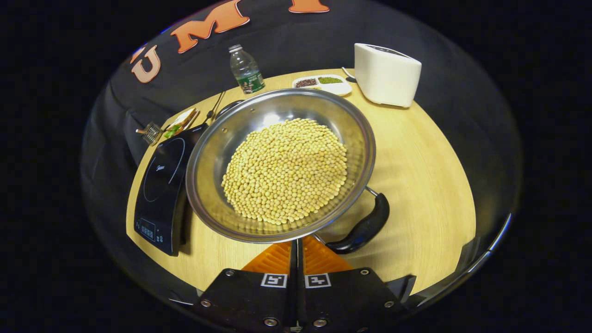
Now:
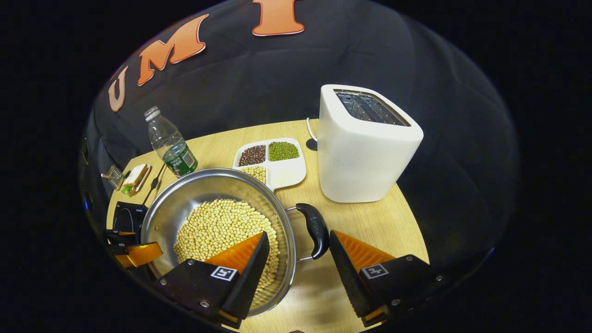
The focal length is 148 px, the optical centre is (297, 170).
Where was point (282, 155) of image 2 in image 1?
[331, 81]
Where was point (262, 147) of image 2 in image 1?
[312, 79]
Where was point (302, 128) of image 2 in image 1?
[340, 72]
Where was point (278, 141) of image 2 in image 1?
[324, 76]
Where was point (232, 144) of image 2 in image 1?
[283, 81]
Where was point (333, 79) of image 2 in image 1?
[359, 41]
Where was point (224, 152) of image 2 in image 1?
[278, 88]
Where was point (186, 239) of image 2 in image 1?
[256, 138]
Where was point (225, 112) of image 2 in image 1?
[270, 64]
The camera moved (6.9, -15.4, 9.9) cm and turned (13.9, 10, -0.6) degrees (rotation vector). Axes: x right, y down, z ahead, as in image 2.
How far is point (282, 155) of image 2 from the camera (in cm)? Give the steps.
In image 1: (331, 81)
Lens distortion: too large to triangulate
Depth ~ 34.2 cm
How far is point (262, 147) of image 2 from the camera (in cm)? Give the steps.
In image 1: (312, 79)
Lens distortion: too large to triangulate
Depth ~ 37.2 cm
